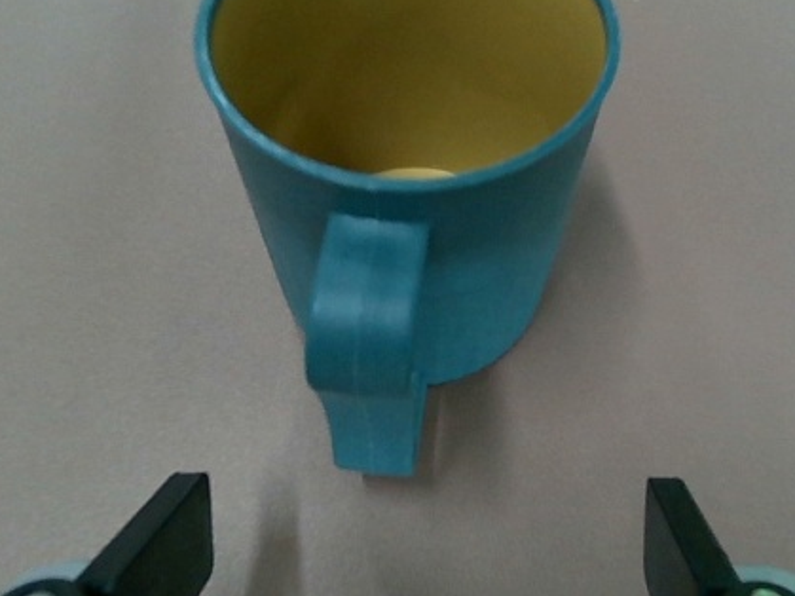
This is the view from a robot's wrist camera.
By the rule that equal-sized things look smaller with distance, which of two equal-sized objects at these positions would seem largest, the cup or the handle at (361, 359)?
the handle

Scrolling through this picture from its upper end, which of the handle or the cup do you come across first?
the cup

